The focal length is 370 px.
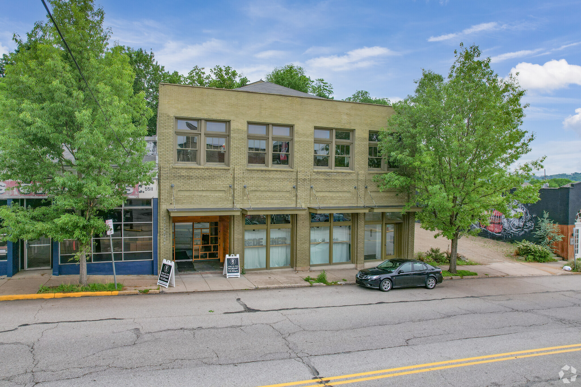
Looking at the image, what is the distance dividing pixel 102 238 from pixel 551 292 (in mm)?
18488

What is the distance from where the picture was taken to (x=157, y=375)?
22.0 feet

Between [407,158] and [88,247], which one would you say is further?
[407,158]

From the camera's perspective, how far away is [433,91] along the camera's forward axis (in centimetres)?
1662

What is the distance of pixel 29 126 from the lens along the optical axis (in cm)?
1096

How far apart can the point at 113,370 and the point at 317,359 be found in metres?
3.94

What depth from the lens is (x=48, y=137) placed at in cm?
1151

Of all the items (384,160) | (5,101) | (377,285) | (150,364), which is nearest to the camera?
(150,364)

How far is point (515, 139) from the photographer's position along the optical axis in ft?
51.5

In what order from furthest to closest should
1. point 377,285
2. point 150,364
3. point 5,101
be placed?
point 377,285, point 5,101, point 150,364

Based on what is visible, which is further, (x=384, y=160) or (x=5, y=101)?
(x=384, y=160)

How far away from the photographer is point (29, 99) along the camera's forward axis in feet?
38.6

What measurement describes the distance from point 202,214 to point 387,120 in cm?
1004

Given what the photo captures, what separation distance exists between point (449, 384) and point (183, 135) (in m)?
13.0

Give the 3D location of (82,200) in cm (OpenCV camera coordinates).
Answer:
(-667, 23, 1181)

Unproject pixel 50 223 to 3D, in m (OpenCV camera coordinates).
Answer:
(-7.50, 0.95, 11.52)

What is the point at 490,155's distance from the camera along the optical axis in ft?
51.5

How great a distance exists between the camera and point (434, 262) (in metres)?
19.9

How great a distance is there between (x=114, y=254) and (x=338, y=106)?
12017 mm

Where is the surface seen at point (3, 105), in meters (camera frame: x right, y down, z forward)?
(-9.03, -2.78, 11.59)

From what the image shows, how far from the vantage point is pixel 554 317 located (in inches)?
445

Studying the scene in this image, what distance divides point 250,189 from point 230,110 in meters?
3.59
